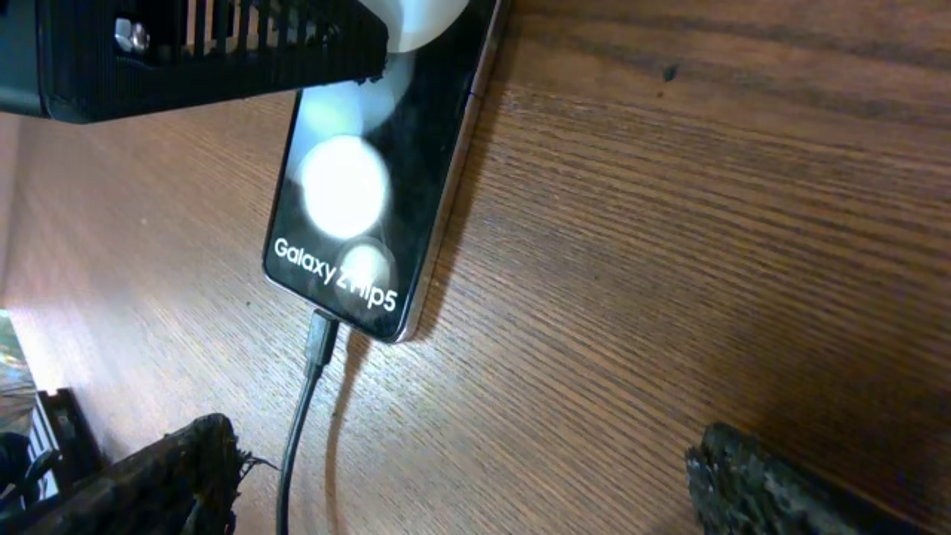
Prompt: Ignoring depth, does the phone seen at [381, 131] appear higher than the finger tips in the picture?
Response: Yes

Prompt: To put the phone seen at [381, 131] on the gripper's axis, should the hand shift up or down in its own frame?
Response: up

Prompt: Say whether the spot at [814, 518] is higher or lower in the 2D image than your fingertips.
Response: Lower

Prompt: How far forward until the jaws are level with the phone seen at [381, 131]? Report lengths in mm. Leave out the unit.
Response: 91

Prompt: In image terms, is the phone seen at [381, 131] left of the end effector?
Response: Yes

